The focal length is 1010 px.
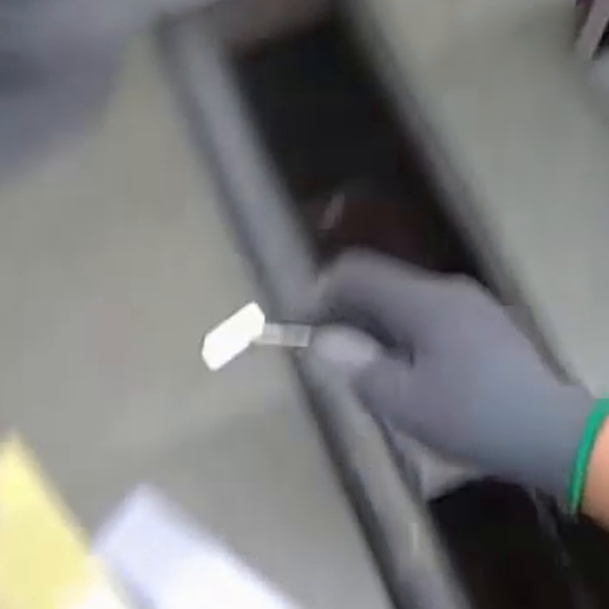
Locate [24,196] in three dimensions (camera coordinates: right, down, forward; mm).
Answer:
(-175, -69, 639)

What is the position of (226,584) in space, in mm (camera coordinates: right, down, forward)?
(-44, 159, 591)

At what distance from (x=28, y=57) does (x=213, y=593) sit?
36.8cm

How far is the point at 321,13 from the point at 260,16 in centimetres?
6.2

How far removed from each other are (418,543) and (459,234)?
0.211 metres

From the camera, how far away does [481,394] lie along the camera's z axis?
16.68 inches

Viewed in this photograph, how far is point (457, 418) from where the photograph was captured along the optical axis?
0.424 meters

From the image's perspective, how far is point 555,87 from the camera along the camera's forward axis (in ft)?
2.193

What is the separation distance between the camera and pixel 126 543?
591 millimetres

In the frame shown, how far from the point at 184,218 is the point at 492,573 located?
1.671 ft

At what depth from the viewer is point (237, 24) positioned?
28.55 inches

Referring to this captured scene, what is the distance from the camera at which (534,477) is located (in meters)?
0.422

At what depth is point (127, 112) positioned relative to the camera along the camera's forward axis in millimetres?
688

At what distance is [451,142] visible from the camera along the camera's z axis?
69.3cm

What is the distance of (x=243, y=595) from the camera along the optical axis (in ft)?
1.930

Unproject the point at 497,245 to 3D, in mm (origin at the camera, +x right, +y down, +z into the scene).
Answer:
(129, -40, 668)
